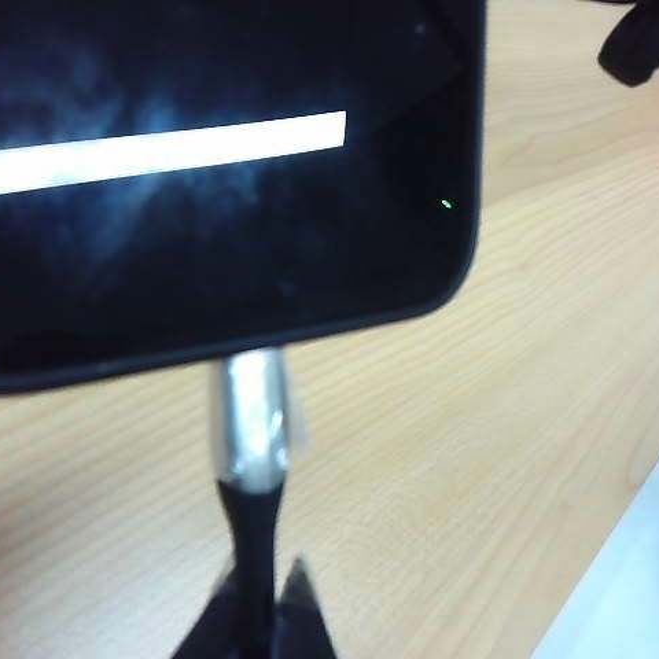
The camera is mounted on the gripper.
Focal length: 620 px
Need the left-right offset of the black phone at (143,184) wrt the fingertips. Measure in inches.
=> 0.4 inches left.
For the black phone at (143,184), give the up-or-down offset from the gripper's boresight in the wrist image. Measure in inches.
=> 2.4 inches up.
